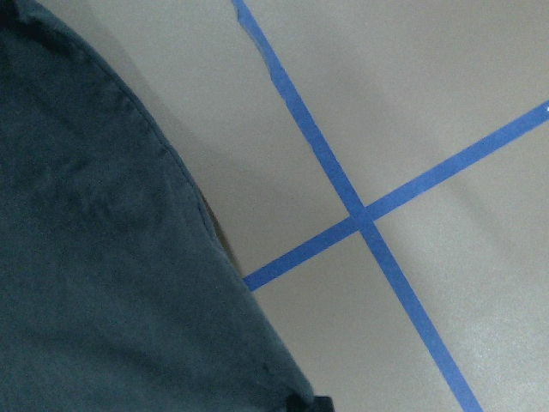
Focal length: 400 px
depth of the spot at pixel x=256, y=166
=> Approximately 0.244 m
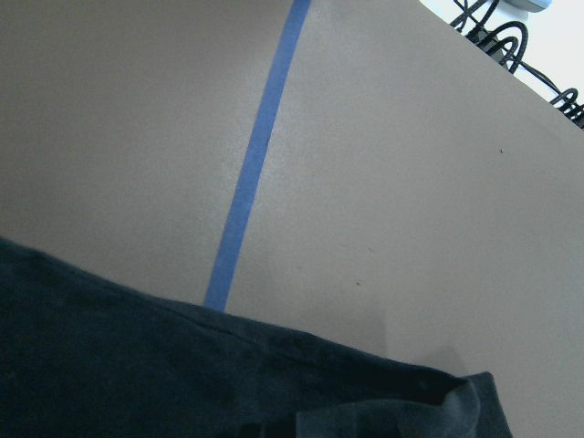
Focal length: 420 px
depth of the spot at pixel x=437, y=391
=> Approximately 0.210 m
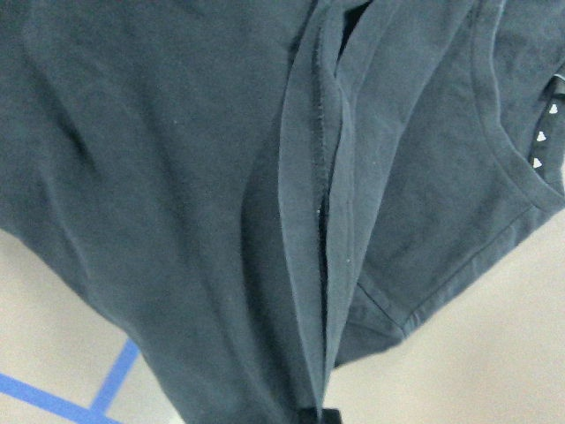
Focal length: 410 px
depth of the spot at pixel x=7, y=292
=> Approximately 0.223 m
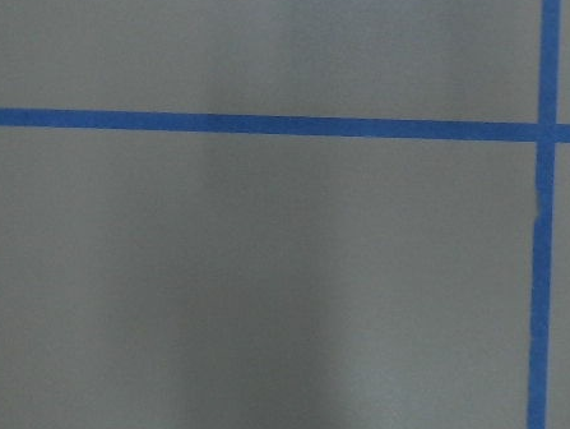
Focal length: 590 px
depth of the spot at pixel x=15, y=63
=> Approximately 0.339 m
